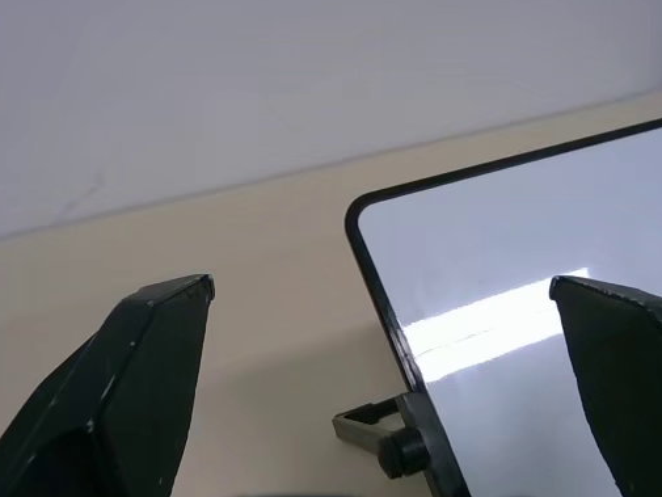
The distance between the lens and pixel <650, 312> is 2.9 inches.
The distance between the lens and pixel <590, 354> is 3.6 inches.
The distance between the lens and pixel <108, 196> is 21.9 inches.
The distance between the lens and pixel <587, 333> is 3.6 inches.
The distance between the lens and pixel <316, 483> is 9.5 inches.
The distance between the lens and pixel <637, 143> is 9.1 inches.
